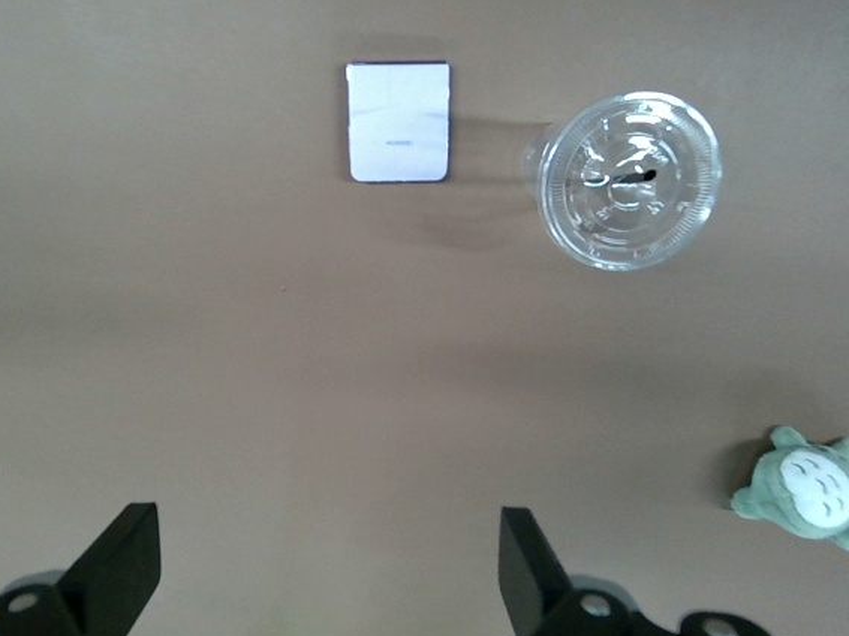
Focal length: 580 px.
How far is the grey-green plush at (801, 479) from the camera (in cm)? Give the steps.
True size ~ 8.0 cm
Endpoints: (787, 530), (813, 443)
Apparent size = sqrt((813 - 787)**2 + (530 - 443)**2) = 91 px
Depth = focal length * true size / apparent size = 580 * 8.0 / 91 = 51.0 cm
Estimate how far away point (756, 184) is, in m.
0.456
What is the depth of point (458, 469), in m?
0.544
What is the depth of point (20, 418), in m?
0.532
